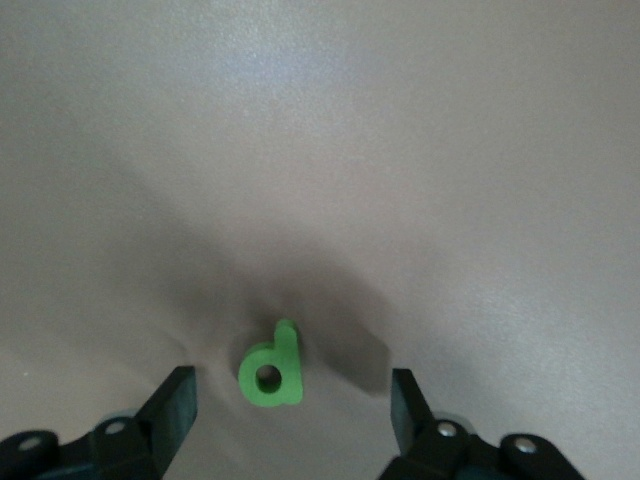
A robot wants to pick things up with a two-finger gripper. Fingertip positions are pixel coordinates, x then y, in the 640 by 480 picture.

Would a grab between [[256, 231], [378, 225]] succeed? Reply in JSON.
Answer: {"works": false, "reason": "misses"}

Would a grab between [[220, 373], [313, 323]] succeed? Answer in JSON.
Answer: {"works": true}

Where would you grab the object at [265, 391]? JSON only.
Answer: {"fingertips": [[213, 360], [329, 356]]}

